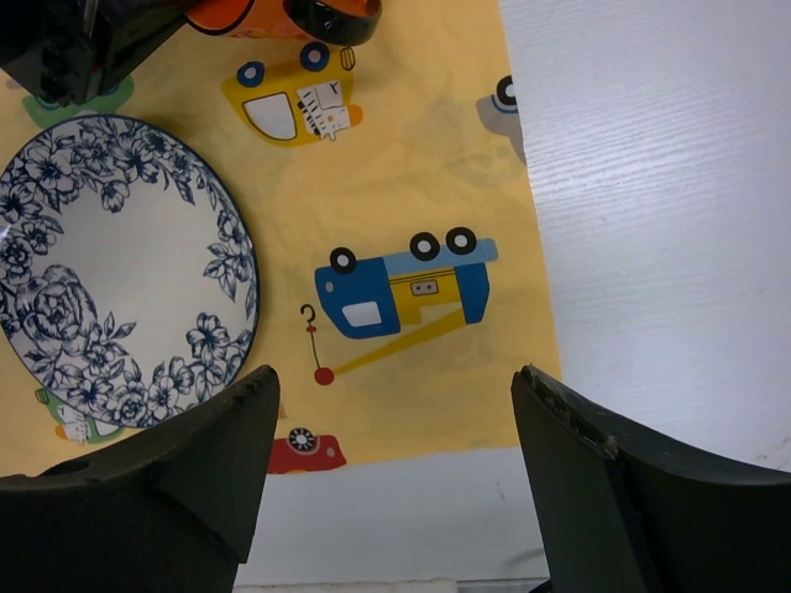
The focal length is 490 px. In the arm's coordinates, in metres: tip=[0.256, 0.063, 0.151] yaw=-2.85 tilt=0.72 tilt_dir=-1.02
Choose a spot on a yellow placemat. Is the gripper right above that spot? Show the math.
Yellow placemat: pixel (368, 147)
Where the gripper would land: (454, 299)
Gap right in the picture ≈ -0.053 m
Gap up in the picture ≈ 0.094 m
Picture right, in the arm's axes = (cos(yaw), sin(yaw)) = (cos(-2.85), sin(-2.85)) = (-0.958, -0.287)
Picture up, in the arm's axes = (-sin(yaw), cos(yaw)) = (0.287, -0.958)
Move = gap right × picture right + gap up × picture up = -0.053 × (-0.958, -0.287) + 0.094 × (0.287, -0.958) = (0.078, -0.075) m
Target = tip + move = (0.256, 0.063) + (0.078, -0.075) = (0.334, -0.012) m
Length of the move = √(0.078² + (-0.075)²) = 0.108 m
Lined up (within 0.02 m)? 0.108 ≥ 0.02, so no
